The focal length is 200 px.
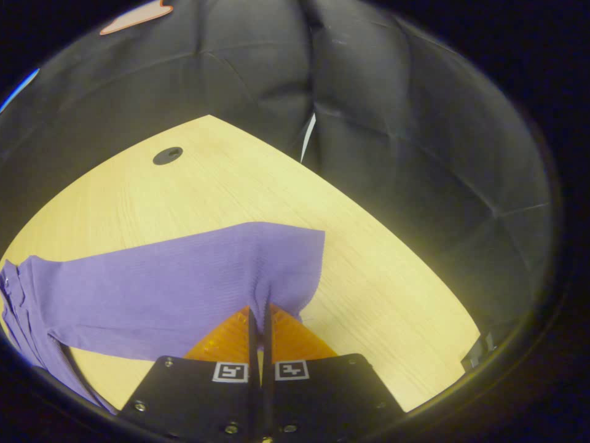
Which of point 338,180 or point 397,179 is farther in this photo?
point 338,180

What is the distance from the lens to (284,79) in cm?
36.8

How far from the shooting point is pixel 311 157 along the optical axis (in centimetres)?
56.6

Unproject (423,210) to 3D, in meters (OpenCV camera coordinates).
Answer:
(0.345, -0.036, 0.443)

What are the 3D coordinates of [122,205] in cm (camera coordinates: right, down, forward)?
(-20.1, -2.4, 16.7)

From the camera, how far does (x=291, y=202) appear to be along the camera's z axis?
0.191 m

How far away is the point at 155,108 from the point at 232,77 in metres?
0.193

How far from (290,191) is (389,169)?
0.362m

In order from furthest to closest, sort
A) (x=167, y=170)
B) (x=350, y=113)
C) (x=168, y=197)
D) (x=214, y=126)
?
(x=350, y=113), (x=214, y=126), (x=167, y=170), (x=168, y=197)

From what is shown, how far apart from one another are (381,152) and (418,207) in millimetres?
187

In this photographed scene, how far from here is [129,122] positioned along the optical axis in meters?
0.263

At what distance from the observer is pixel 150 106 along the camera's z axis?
0.273m

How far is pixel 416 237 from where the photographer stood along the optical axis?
1.625 feet

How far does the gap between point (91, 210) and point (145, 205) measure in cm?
10.6

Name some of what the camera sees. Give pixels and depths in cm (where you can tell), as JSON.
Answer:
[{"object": "purple sleeve", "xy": [184, 283]}, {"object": "wooden table", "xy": [209, 184], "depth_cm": 19.6}]

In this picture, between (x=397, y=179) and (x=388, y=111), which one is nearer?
(x=388, y=111)

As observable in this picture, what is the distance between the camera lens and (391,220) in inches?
20.46

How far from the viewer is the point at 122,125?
254mm
